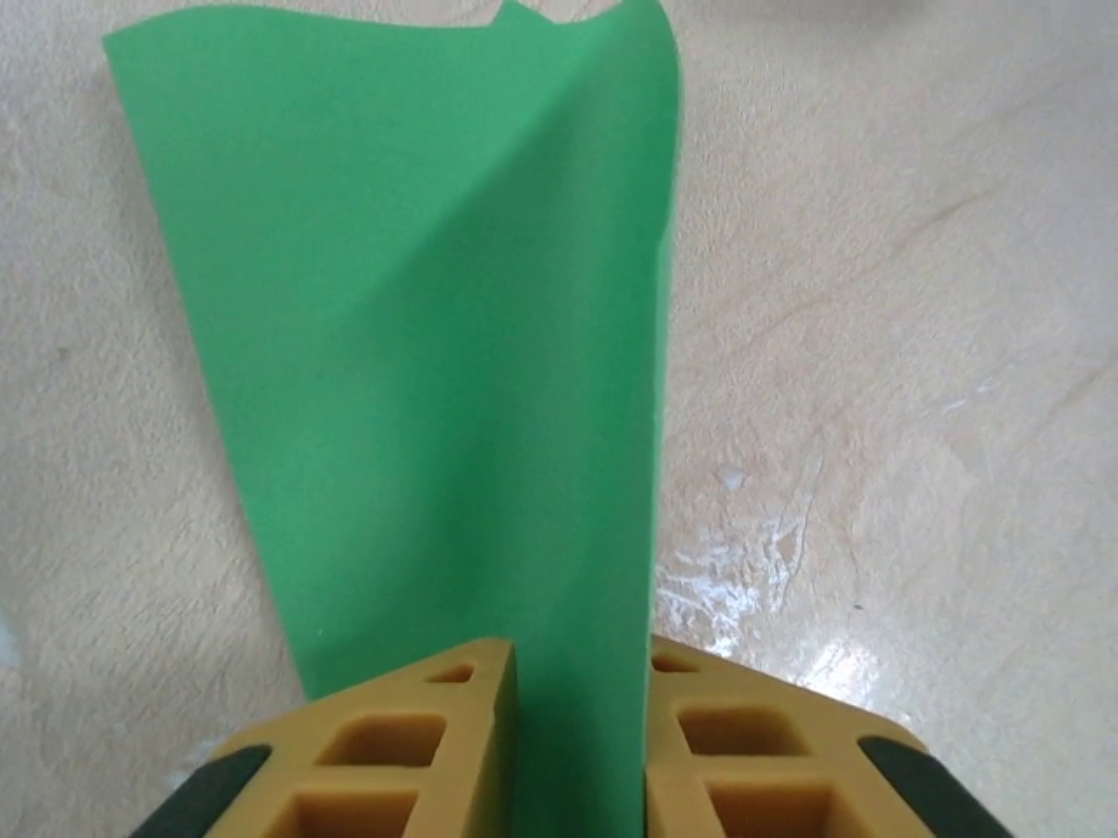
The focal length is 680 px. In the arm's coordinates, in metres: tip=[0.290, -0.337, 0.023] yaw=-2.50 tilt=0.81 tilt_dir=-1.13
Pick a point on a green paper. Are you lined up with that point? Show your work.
Green paper: at (416, 219)
Where the gripper would land if lowered vertically: (557, 663)
Offset right in the picture: about -0.023 m
Offset up in the picture: about 0.067 m
Picture right, in the arm's axes = (cos(yaw), sin(yaw)) = (cos(-2.50), sin(-2.50)) = (-0.801, -0.598)
Picture up, in the arm's axes = (-sin(yaw), cos(yaw)) = (0.598, -0.801)
Move = offset right * picture right + offset up * picture up = -0.023 * (-0.801, -0.598) + 0.067 * (0.598, -0.801) = (0.058, -0.040) m
Goal = tip + move = (0.290, -0.337) + (0.058, -0.040) = (0.348, -0.377) m
Length of the move = sqrt(0.058^2 + (-0.040)^2) = 0.070 m
Lined up (within 0.02 m)? 0.070 >= 0.02, so no
